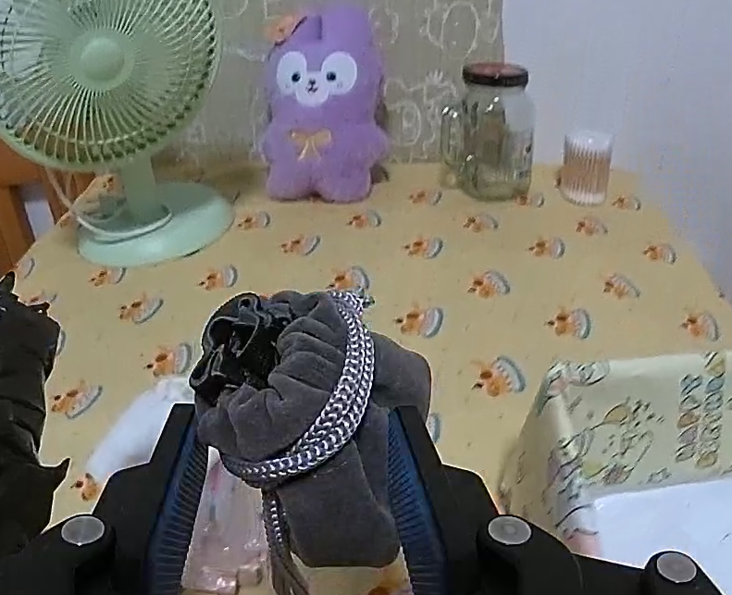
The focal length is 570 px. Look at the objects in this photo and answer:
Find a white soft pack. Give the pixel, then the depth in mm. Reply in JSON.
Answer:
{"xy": [137, 427], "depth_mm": 294}

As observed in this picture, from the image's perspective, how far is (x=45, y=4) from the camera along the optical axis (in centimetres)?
34.9

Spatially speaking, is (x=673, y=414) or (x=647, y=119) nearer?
(x=673, y=414)

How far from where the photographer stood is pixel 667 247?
1.685 ft

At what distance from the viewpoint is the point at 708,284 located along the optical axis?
1.504 ft

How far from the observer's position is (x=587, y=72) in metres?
0.641

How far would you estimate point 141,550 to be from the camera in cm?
7.3

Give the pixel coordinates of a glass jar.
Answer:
(492, 131)

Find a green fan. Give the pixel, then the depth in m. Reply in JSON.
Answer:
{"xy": [105, 85], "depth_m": 0.391}

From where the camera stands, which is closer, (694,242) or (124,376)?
(124,376)

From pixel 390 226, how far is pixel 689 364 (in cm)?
37.1

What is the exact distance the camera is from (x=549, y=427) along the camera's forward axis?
0.216 m

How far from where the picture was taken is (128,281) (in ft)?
1.634

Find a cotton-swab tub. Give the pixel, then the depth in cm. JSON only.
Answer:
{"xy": [590, 168], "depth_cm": 58.1}

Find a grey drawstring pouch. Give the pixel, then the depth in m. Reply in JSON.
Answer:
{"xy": [316, 427], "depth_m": 0.099}

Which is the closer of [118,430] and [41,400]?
[41,400]

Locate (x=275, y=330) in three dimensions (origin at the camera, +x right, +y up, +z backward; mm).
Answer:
(-18, -7, -110)

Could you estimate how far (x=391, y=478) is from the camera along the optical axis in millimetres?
109

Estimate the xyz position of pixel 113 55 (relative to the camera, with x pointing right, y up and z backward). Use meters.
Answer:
(-0.190, 0.186, -0.379)

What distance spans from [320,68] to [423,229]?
0.208m

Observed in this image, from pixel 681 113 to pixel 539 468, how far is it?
643 mm

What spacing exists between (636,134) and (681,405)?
551mm

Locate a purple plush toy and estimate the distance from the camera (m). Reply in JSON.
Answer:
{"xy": [321, 122], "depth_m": 0.583}
